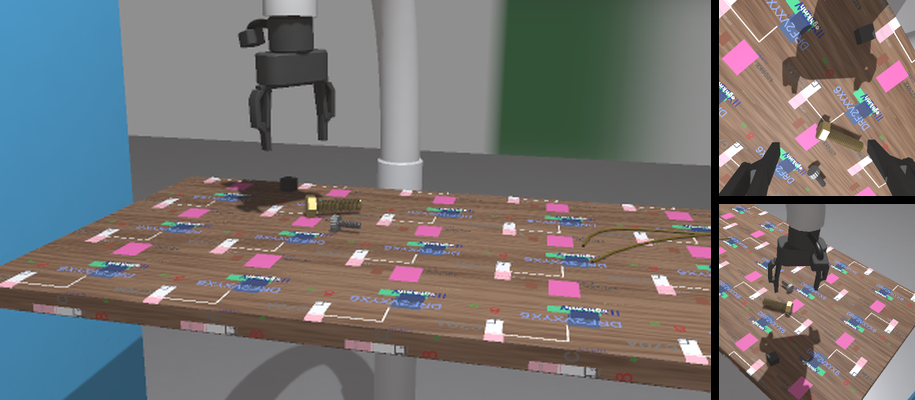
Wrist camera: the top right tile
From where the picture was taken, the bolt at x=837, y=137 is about 249 mm away.
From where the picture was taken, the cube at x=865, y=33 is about 217 mm away.
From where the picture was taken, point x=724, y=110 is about 250 mm away.
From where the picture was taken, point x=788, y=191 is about 297 mm away.
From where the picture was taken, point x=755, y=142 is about 267 mm away.
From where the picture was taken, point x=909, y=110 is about 274 mm away.
